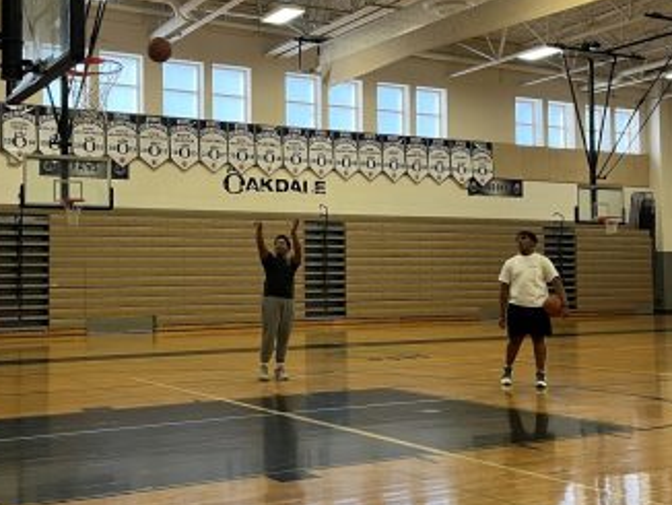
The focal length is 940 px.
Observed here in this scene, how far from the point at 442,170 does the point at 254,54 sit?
18.9ft

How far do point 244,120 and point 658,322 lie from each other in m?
10.9

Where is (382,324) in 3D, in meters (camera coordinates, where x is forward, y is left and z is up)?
(22.38, -1.07, -1.69)

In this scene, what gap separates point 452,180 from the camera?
80.2 ft

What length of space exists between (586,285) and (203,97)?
11728 millimetres

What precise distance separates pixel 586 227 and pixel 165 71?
40.5ft

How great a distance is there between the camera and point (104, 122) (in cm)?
1922

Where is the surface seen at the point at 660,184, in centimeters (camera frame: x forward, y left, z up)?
(2790, -927, 196)

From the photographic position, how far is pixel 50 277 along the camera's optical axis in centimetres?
1893

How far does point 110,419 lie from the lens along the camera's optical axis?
762cm

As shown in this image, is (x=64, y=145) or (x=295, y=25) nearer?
(x=64, y=145)

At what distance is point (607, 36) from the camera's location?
22.4m

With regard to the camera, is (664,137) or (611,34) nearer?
(611,34)

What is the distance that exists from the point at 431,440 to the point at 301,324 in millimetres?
14751

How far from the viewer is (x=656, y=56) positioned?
23748mm

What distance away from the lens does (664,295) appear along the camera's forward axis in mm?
27878

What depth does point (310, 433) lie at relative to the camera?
696cm

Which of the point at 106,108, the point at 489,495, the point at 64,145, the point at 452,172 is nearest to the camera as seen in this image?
the point at 489,495

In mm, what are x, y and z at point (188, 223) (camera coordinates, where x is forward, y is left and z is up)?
(20500, 3240, 634)

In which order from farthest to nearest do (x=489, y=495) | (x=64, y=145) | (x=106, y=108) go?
(x=106, y=108) > (x=64, y=145) > (x=489, y=495)

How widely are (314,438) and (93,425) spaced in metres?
1.80

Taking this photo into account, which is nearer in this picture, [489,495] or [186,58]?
[489,495]

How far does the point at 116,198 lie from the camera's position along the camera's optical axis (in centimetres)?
1999
